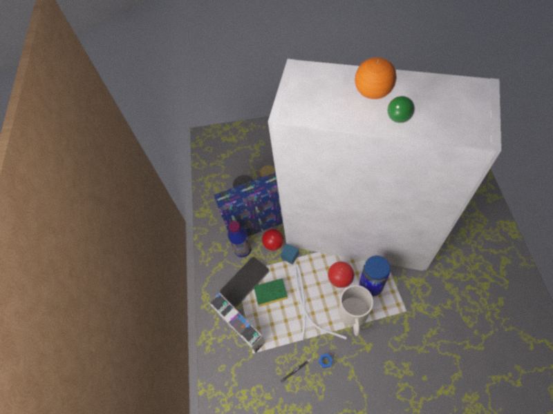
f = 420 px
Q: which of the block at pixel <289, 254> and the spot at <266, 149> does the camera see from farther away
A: The spot at <266, 149> is more distant.
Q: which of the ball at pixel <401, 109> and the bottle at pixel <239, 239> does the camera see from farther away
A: The bottle is more distant.
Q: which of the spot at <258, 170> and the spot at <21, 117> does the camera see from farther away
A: The spot at <258, 170> is more distant.
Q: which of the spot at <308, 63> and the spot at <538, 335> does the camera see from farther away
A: The spot at <538, 335> is more distant.
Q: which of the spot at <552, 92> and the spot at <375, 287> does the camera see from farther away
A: The spot at <552, 92> is more distant.
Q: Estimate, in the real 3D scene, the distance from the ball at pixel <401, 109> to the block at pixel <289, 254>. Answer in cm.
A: It's about 62.1 centimeters.
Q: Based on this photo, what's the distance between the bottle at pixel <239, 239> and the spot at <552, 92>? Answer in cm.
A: Approximately 222.8 centimeters.
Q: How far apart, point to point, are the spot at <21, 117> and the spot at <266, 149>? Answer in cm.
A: 79.5 centimeters or so.
